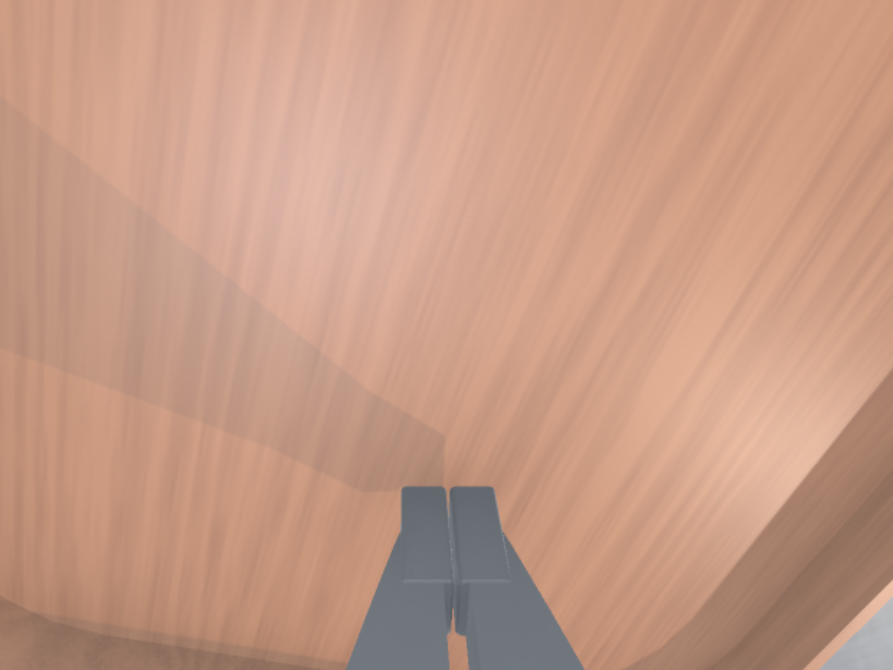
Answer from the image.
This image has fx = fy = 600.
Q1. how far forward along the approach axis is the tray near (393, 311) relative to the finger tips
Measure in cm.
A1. 0.9 cm

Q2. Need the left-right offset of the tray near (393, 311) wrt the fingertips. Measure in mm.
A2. left: 12 mm

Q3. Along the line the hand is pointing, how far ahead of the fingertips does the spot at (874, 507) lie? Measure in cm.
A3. 0.9 cm

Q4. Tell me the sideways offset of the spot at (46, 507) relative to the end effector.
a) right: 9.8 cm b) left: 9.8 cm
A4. b

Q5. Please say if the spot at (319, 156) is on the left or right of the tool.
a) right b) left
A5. b

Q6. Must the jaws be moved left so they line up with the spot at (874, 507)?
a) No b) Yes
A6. a

